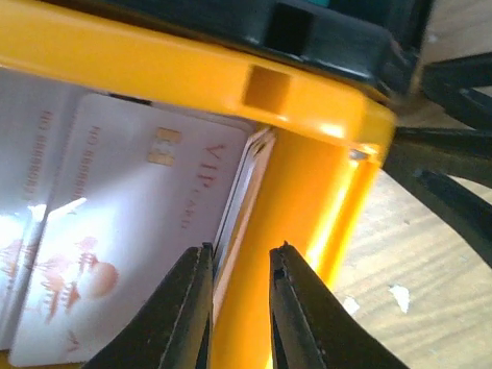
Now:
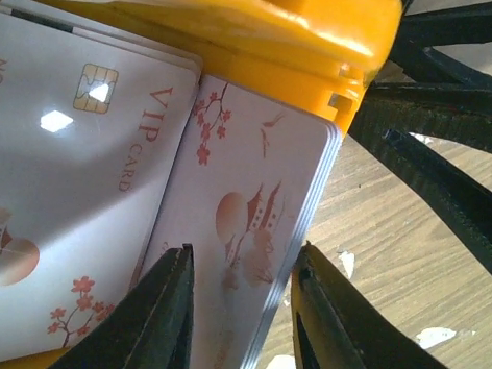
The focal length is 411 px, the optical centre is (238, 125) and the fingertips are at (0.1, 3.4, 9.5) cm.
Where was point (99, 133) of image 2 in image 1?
[166, 181]
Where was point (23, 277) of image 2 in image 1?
[105, 293]
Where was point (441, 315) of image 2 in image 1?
out of view
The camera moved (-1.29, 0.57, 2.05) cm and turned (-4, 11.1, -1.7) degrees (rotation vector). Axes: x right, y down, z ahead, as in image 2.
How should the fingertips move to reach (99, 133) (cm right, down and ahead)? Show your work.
Match in image 1: (166, 181)
Lens distortion: small
With the camera's turn undone = (166, 181) rotated by (4, -11.1, 1.7) degrees = (79, 151)
Shift in x = 79 - 99 = -20 px
Pixels from centre = 79 - 238 = -159 px
Depth = (focal length × move right - pixels from centre × move ahead) / shift = (411 × (-1.29) - (-159) × 2.05) / (-20) = (-530.19 - (-325.95)) / (-20) = -204.24 / (-20) = 10.2 cm
Right of the camera = (x - centre x) × depth / focal length = (99 - 238) × 10.2 / 411 = -3.4 cm
Down from the camera = (y - centre y) × depth / focal length = (133 - 125) × 10.2 / 411 = 0.2 cm
From the fingertips = (right, down, depth) - fingertips = (-3.4, 0.2, 10.2) - (0.1, 3.4, 9.5) = (-3.5, -3.2, 0.7) cm
If I closed now, would that point be between the fingertips? no
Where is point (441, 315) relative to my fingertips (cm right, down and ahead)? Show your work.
Match in image 1: out of view, so can't triangulate
Depth by eye ≈ 20.9 cm
Right of the camera ≈ 10.5 cm
Down from the camera ≈ 9.8 cm
From the fingertips = (right, down, depth) - fingertips = (10.5, 9.8, 20.9) - (0.1, 3.4, 9.5) = (10.4, 6.4, 11.4) cm
If I closed now, would that point be between the fingertips? no
